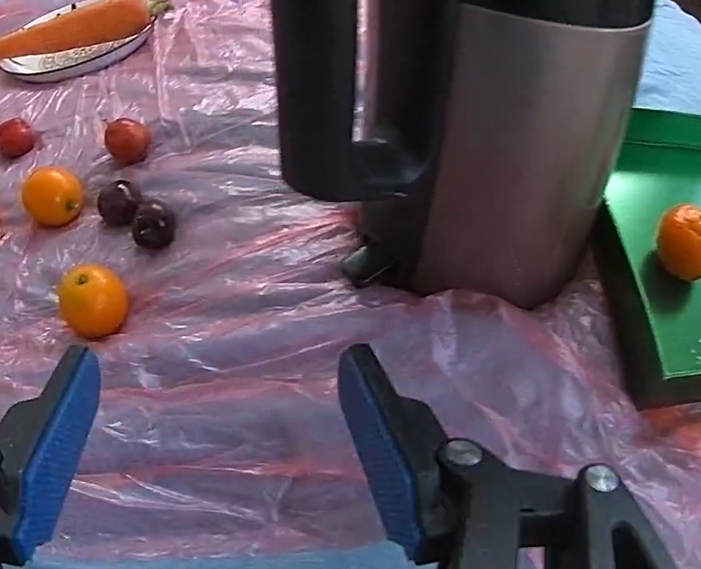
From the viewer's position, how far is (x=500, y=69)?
164 mm

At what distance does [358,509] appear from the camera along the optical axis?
0.191 m

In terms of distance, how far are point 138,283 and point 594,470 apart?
0.794 ft

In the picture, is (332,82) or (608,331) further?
(608,331)

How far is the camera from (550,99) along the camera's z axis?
169mm

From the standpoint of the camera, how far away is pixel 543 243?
22.9 centimetres

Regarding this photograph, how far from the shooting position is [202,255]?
0.884ft

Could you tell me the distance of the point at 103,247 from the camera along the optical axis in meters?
0.274

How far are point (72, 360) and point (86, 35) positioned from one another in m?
0.462

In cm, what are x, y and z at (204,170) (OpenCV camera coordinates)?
(-9.3, -7.4, 30.8)

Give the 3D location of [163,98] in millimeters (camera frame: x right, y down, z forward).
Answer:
(-141, -145, 349)

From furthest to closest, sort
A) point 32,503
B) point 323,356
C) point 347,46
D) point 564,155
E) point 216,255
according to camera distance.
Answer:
1. point 216,255
2. point 323,356
3. point 564,155
4. point 347,46
5. point 32,503

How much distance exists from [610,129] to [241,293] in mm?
194

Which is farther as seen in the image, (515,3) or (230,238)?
(230,238)

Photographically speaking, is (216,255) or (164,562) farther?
(216,255)

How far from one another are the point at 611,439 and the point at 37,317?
0.298 metres

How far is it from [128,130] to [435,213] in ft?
0.702

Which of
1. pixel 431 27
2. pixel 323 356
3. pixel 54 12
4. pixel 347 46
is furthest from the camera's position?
pixel 54 12

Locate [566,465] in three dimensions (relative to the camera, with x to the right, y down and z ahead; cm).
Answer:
(9.7, 7.8, 19.3)

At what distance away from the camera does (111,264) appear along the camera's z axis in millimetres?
265

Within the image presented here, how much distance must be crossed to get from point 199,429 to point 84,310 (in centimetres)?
8.8

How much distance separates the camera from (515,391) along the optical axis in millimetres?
214

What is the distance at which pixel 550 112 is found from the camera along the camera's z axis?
173 millimetres
